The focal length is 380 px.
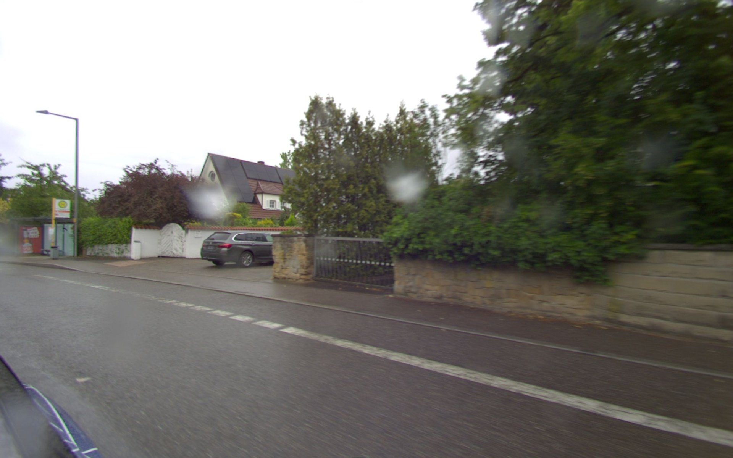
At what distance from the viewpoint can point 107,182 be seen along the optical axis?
70.2 feet

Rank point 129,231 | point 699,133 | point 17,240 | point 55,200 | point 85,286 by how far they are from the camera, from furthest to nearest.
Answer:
point 17,240 → point 55,200 → point 129,231 → point 85,286 → point 699,133

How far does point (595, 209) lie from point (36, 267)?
23052 millimetres

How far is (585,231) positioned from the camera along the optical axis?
18.3 feet

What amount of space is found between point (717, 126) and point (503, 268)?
11.0 ft

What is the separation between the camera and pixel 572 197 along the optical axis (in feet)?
20.0

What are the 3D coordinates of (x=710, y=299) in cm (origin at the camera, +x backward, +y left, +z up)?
(-458, -420, -84)

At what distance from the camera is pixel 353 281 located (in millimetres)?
10687

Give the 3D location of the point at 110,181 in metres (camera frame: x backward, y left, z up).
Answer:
(-21.38, 14.07, 2.50)

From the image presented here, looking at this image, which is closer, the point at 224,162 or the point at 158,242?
the point at 158,242

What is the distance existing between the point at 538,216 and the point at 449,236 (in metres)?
1.49

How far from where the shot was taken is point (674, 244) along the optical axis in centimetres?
484

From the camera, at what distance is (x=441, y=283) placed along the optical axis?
7499mm

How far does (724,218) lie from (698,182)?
0.53 metres

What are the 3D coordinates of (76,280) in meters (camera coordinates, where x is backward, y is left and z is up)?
(-12.67, 9.47, -1.70)

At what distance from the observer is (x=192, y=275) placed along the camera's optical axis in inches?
499

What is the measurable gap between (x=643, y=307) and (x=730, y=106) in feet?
8.51

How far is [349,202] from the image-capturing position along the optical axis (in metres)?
12.5

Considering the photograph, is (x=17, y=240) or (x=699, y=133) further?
(x=17, y=240)

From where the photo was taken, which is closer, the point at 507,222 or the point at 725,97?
the point at 725,97

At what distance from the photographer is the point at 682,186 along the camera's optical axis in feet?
15.6

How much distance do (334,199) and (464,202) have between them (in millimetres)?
4682

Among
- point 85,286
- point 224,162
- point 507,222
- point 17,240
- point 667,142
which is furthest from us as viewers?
point 224,162
